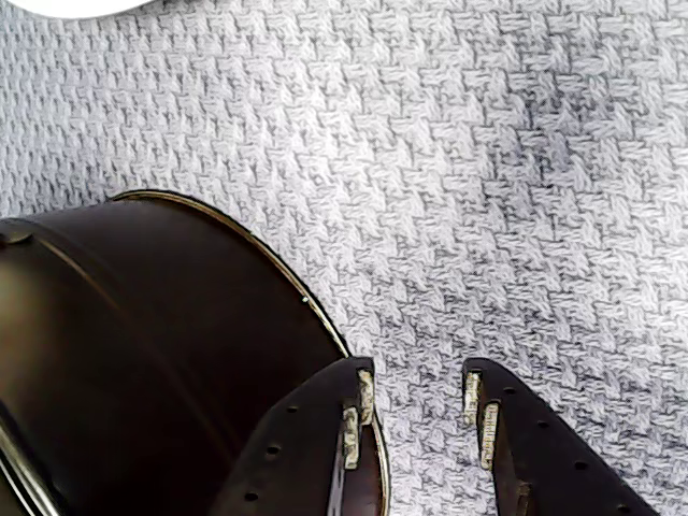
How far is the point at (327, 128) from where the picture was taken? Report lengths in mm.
Looks like 131 mm.

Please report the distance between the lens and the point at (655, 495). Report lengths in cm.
I'd estimate 11.3 cm.

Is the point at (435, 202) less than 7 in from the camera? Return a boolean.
True

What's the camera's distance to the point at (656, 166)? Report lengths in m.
Approximately 0.094 m.

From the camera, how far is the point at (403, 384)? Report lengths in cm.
14.4 cm.

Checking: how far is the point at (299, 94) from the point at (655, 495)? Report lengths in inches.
I'd say 5.0 in.

